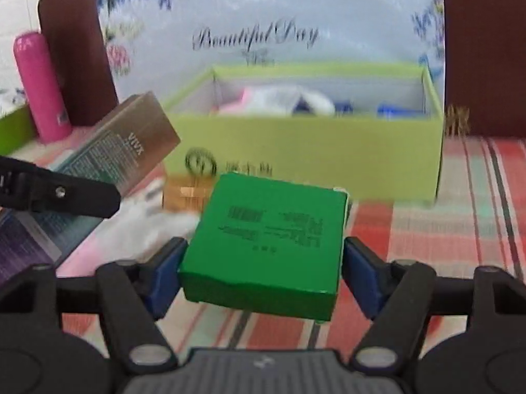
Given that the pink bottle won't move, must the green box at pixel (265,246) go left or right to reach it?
left

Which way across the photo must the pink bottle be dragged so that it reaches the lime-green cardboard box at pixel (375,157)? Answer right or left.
right

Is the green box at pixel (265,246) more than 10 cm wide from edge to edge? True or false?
False

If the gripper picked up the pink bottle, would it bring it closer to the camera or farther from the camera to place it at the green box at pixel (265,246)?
closer

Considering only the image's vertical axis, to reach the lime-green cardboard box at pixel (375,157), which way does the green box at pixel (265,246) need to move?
up

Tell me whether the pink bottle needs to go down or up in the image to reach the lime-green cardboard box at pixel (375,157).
down

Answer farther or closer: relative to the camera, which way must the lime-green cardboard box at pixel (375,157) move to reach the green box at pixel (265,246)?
closer

